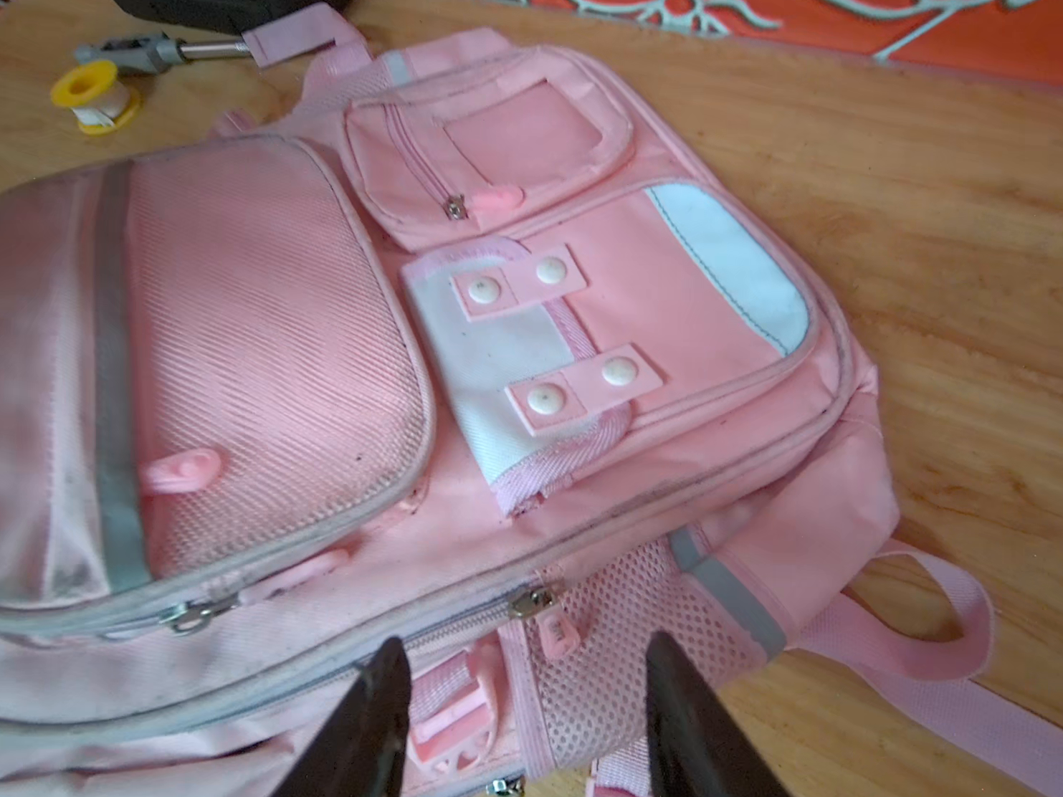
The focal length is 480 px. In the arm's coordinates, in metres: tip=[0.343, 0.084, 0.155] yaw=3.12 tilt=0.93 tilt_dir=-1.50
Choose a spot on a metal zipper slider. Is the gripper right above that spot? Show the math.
Metal zipper slider: at (187, 617)
Going straight down, the gripper lands at: (550, 647)
Gap right in the image ≈ -0.102 m
Gap up in the image ≈ 0.009 m
Image right, in the arm's axes = (cos(yaw), sin(yaw)) = (cos(3.12), sin(3.12)) = (-1.000, 0.022)
Image up, in the arm's axes = (-sin(yaw), cos(yaw)) = (-0.022, -1.000)
Move = gap right · image right + gap up · image up = -0.102 · (-1.000, 0.022) + 0.009 · (-0.022, -1.000) = (0.102, -0.011) m
New position = tip + move = (0.343, 0.084) + (0.102, -0.011) = (0.445, 0.073) m
Length of the move = √(0.102² + (-0.011)²) = 0.103 m
Lined up (within 0.02 m)? 0.103 ≥ 0.02, so no
